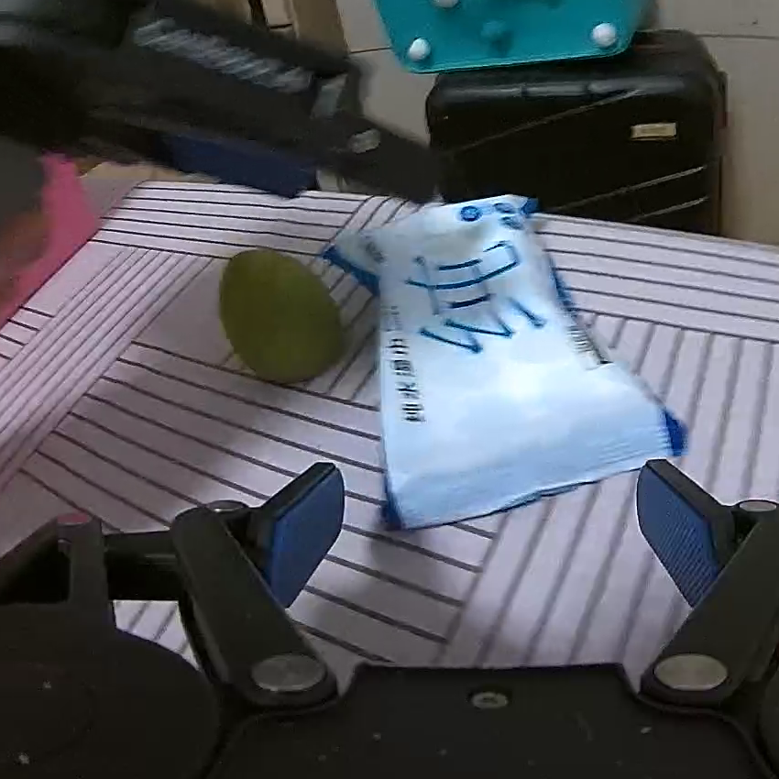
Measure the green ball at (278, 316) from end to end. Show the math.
Real span ≈ 4.9 cm
Opposite edges: (239, 253), (315, 376)
Apparent span = √((315 - 239)² + (376 - 253)²) = 145 px
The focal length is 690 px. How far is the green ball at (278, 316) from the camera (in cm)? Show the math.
Depth = focal length · real span / apparent span = 690 · 4.9 / 145 = 23.3 cm
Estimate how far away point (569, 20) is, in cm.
71.4
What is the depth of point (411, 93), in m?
1.04
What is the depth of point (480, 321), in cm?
20.4
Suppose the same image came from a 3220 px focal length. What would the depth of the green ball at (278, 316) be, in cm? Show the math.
Depth = focal length · real span / apparent span = 3220 · 4.9 / 145 = 108.8 cm
